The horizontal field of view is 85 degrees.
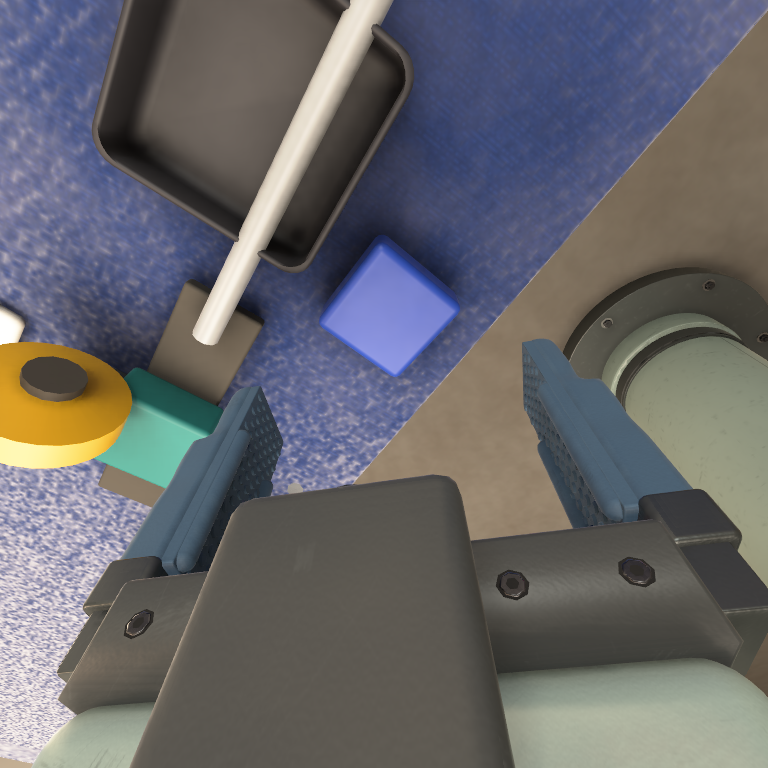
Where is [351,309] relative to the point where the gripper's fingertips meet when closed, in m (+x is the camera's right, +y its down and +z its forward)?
(-0.019, -0.039, 0.035)

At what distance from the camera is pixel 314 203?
0.185 meters

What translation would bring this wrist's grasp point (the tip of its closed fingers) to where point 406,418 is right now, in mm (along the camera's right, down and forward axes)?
(10, 16, 94)

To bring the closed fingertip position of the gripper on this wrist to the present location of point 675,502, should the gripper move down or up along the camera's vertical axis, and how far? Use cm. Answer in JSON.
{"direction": "down", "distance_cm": 1.8}

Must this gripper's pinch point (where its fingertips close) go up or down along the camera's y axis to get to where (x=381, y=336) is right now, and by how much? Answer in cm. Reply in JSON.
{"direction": "up", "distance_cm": 2.7}

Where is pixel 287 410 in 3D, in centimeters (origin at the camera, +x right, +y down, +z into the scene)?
(-5.8, 1.6, 25.0)

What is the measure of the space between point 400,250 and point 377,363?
2.15 inches

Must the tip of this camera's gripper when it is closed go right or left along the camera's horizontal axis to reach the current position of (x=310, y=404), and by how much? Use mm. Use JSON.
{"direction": "left", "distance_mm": 47}

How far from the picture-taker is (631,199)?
2.847ft

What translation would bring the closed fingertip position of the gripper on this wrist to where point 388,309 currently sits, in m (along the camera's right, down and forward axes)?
(-0.002, -0.039, 0.035)

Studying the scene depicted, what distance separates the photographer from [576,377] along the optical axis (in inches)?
4.76

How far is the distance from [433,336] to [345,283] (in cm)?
4.8

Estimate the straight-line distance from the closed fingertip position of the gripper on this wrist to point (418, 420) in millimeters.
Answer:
1020

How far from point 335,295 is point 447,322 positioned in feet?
0.176

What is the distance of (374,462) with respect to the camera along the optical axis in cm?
125.3

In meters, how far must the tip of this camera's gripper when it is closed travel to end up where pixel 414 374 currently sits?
0.080

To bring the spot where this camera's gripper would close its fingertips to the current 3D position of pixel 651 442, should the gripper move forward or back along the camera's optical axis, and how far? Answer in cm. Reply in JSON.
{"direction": "back", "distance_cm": 6.4}

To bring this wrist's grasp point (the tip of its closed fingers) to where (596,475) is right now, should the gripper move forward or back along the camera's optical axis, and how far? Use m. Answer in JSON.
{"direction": "back", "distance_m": 0.067}

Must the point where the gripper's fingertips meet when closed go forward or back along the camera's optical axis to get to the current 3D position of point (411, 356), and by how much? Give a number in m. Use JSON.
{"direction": "forward", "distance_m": 0.047}

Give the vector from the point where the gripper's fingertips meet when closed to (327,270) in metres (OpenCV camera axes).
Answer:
(-0.031, -0.060, 0.048)
